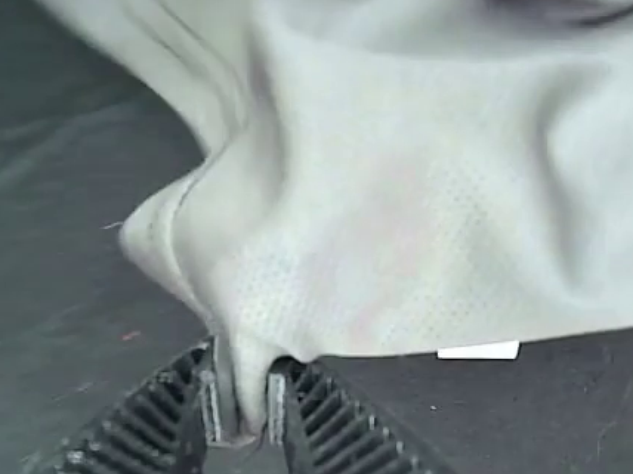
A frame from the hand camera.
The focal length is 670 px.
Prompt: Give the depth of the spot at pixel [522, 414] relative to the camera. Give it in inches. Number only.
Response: 9.1

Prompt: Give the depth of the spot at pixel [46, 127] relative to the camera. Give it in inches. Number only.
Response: 7.1

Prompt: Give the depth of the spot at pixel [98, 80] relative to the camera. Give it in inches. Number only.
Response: 6.9

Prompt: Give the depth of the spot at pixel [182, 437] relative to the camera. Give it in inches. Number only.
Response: 4.1

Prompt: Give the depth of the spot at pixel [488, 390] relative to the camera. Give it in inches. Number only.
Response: 8.9

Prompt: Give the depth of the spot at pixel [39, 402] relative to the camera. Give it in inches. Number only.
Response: 8.7

